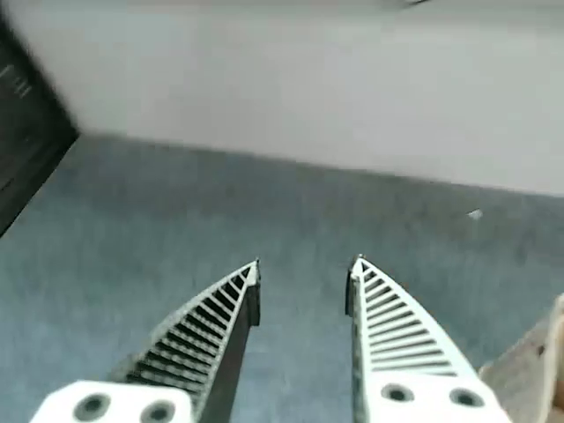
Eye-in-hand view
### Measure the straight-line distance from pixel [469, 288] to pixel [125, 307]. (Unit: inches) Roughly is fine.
Close to 15 in.

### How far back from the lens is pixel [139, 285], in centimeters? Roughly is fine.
46 cm from the camera.

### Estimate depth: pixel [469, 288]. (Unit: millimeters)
It's 427 mm away.

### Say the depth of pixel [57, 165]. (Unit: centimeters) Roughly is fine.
Somewhere near 61 cm.

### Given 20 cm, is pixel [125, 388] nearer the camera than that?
Yes.

